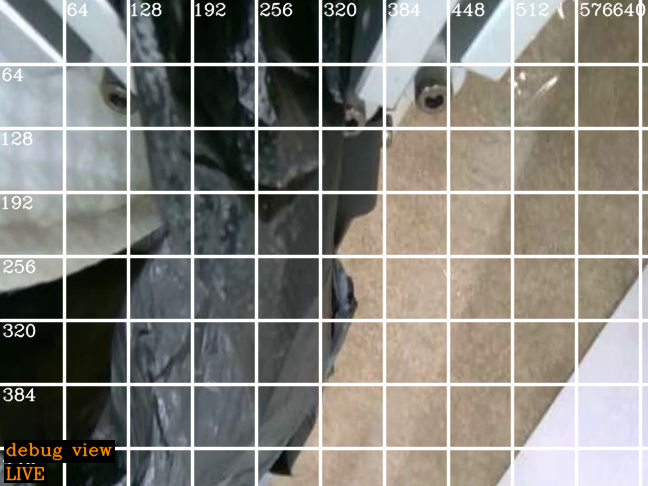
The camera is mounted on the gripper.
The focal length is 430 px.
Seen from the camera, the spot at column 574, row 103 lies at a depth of 40.2 cm.
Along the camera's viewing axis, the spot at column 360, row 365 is 70.8 cm out.
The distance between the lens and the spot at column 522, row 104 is 42.4 cm.
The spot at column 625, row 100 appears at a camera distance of 38.1 cm.
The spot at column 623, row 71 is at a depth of 37.2 cm.
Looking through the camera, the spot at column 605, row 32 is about 36.6 cm away.
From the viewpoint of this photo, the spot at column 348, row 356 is 71.3 cm away.
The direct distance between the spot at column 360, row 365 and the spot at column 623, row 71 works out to 48.1 cm.
